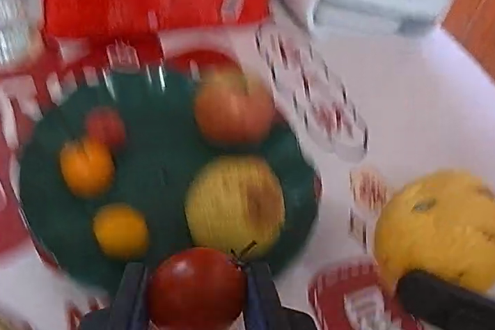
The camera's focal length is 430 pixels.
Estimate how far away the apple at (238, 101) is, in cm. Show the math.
Real size ≈ 6.8 cm
Edge pixels: (195, 121), (268, 89)
Apparent size = √((268 - 195)² + (121 - 89)²) = 80 px
Depth = focal length × real size / apparent size = 430 × 6.8 / 80 = 36.5 cm
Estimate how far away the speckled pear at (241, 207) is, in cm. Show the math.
Real size ≈ 7.2 cm
Edge pixels: (184, 207), (285, 207)
Apparent size = 285 - 184 = 101 px
Depth = focal length × real size / apparent size = 430 × 7.2 / 101 = 30.7 cm
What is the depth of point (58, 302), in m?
0.28
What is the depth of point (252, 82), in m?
0.36
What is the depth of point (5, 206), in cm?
31.8
